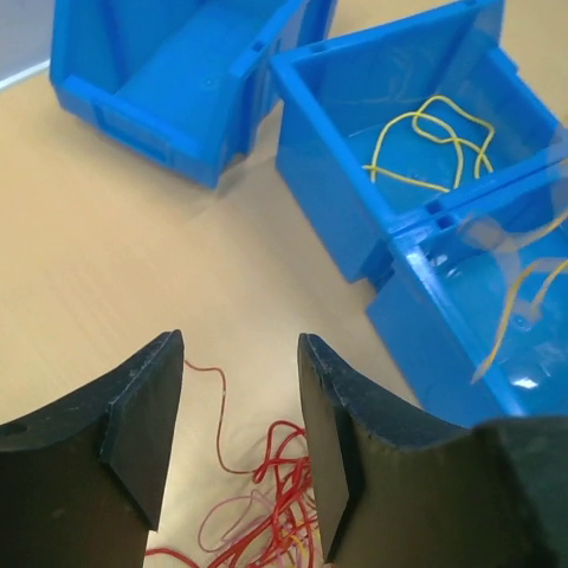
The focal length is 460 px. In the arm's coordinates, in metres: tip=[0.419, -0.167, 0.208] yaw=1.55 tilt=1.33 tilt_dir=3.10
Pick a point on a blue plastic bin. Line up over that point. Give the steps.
Blue plastic bin: pixel (344, 85)
Going straight down, the gripper lands at: (234, 431)
Offset right in the picture ≈ 0.082 m
Offset up in the picture ≈ 0.246 m
Picture right, in the arm's axes = (cos(yaw), sin(yaw)) = (cos(1.55), sin(1.55)) = (0.021, 1.000)
Picture up, in the arm's axes = (-sin(yaw), cos(yaw)) = (-1.000, 0.021)
Move = offset right * picture right + offset up * picture up = 0.082 * (0.021, 1.000) + 0.246 * (-1.000, 0.021) = (-0.244, 0.087) m
Target = tip + move = (0.419, -0.167) + (-0.244, 0.087) = (0.175, -0.080) m
Length of the move = sqrt((-0.244)^2 + 0.087^2) = 0.259 m
Lined up before the move (within 0.02 m)? 0.259 >= 0.02, so no
